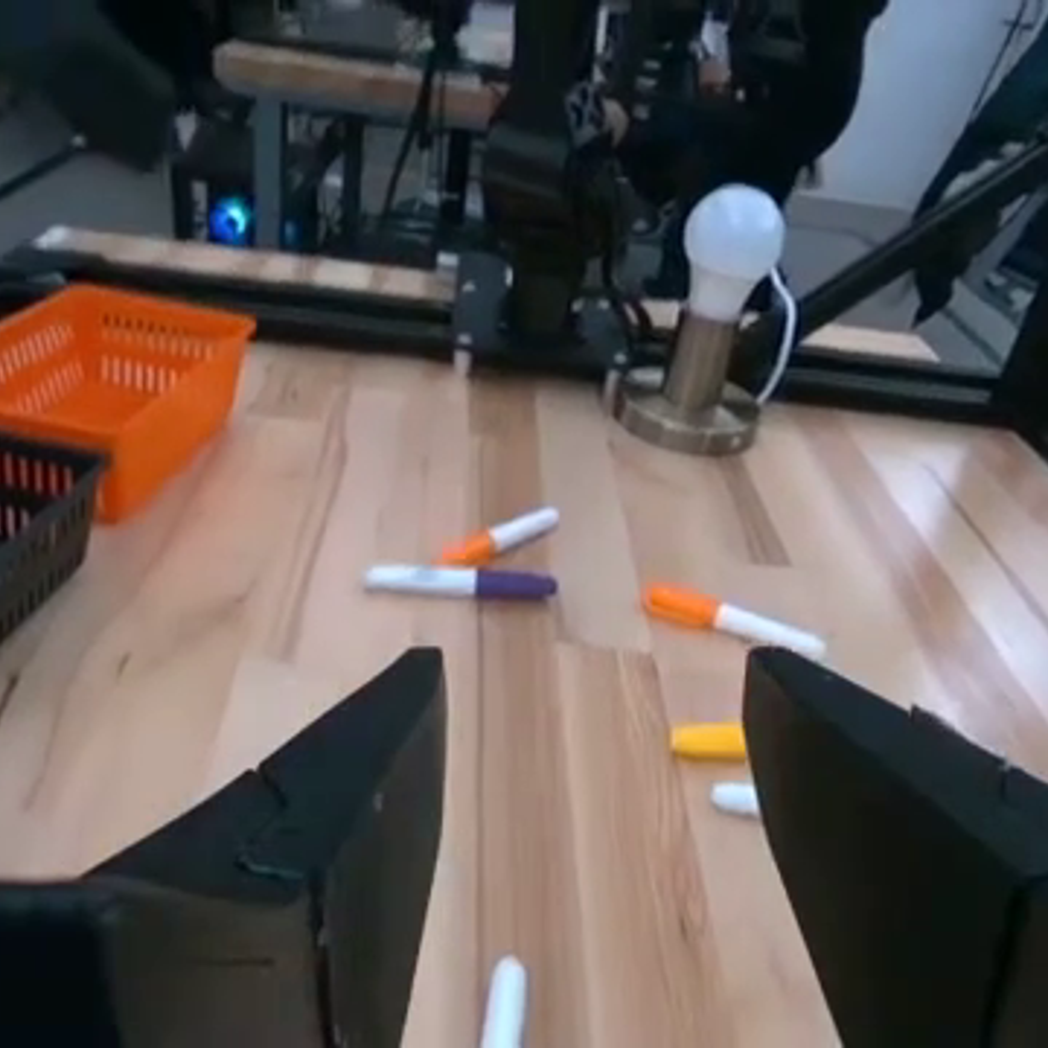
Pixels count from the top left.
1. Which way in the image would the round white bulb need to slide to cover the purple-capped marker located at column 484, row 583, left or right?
Left
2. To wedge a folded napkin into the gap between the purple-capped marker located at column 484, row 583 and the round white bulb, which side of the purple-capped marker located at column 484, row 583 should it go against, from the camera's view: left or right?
Right
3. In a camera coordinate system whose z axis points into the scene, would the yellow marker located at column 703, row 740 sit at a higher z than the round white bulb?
No
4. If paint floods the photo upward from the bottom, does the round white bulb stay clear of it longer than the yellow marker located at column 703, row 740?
Yes
